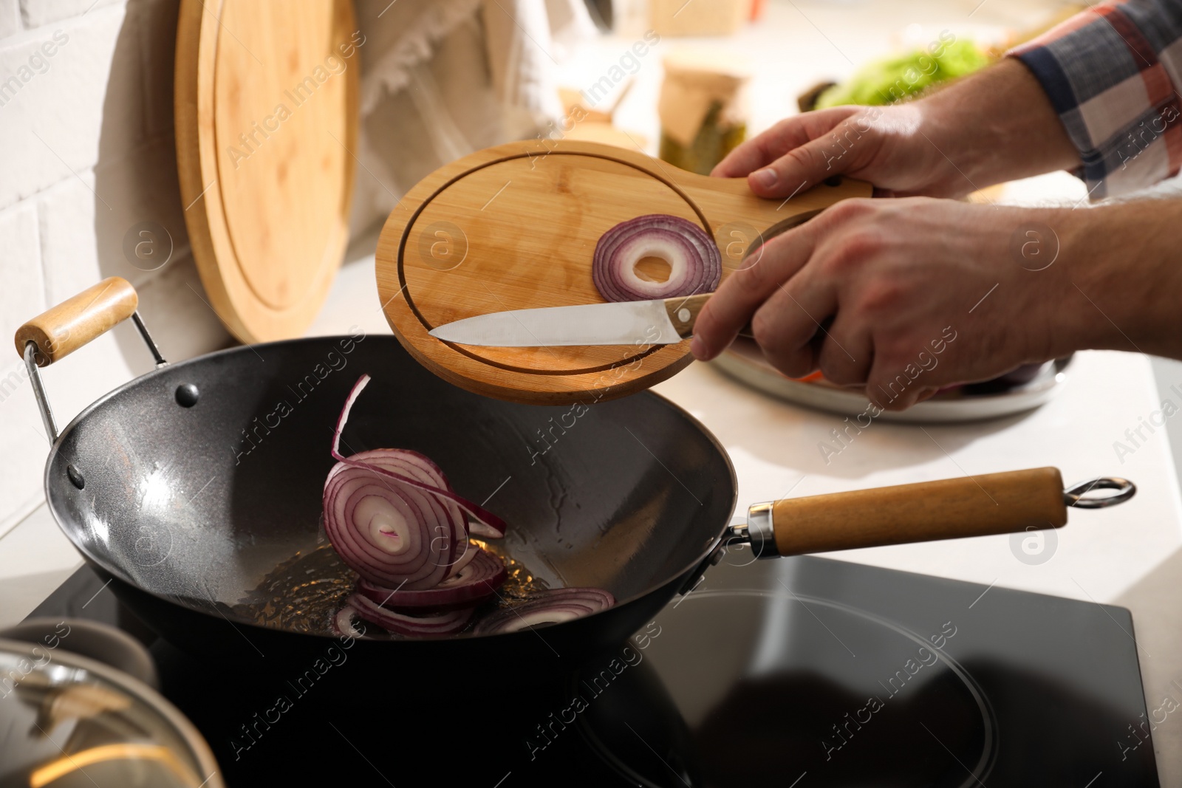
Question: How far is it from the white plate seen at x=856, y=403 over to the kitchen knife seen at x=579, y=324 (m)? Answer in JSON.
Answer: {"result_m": 0.270}

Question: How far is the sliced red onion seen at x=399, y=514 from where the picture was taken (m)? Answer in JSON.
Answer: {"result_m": 0.586}

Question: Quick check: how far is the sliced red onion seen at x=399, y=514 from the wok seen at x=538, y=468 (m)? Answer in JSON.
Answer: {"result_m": 0.104}

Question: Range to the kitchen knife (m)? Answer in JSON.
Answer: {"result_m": 0.568}

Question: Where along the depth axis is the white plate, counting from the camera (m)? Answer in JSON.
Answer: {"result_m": 0.784}

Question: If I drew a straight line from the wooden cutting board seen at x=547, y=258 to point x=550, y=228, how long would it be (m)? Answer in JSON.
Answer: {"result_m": 0.018}

